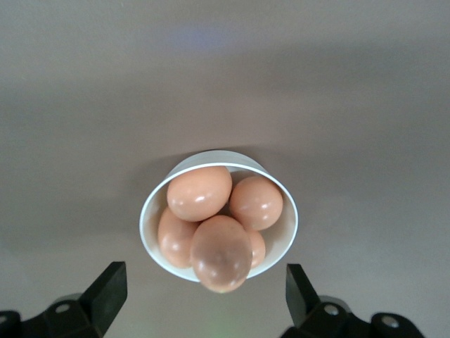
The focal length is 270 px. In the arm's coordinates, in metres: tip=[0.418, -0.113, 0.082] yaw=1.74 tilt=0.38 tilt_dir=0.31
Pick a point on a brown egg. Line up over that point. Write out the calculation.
Brown egg: at (221, 249)
Spot straight below the gripper: (208, 251)
Offset right in the image: about 0.008 m
Offset up in the image: about 0.001 m
Image right, in the arm's axes = (cos(yaw), sin(yaw)) = (cos(1.74), sin(1.74)) = (-0.168, 0.986)
Image up, in the arm's axes = (-sin(yaw), cos(yaw)) = (-0.986, -0.168)
Move = offset right * image right + offset up * image up = 0.008 * (-0.168, 0.986) + 0.001 * (-0.986, -0.168) = (-0.002, 0.008) m
Target = tip + move = (0.418, -0.113) + (-0.002, 0.008) = (0.416, -0.105) m
Length of the move = sqrt((-0.002)^2 + 0.008^2) = 0.008 m
Lined up before the move (within 0.02 m)? 0.008 < 0.02, so yes
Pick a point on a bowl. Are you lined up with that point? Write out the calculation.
Bowl: at (278, 236)
Spot straight below the gripper: (208, 251)
Offset right in the image: about 0.058 m
Offset up in the image: about -0.027 m, after correcting for the viewing angle (in raw pixels, the point is above the landing spot)
Image right, in the arm's axes = (cos(yaw), sin(yaw)) = (cos(1.74), sin(1.74)) = (-0.168, 0.986)
Image up, in the arm's axes = (-sin(yaw), cos(yaw)) = (-0.986, -0.168)
Move = offset right * image right + offset up * image up = 0.058 * (-0.168, 0.986) + (-0.027) * (-0.986, -0.168) = (0.017, 0.062) m
Target = tip + move = (0.418, -0.113) + (0.017, 0.062) = (0.435, -0.051) m
Length of the move = sqrt(0.017^2 + 0.062^2) = 0.064 m
Lined up (within 0.02 m)? 0.064 >= 0.02, so no
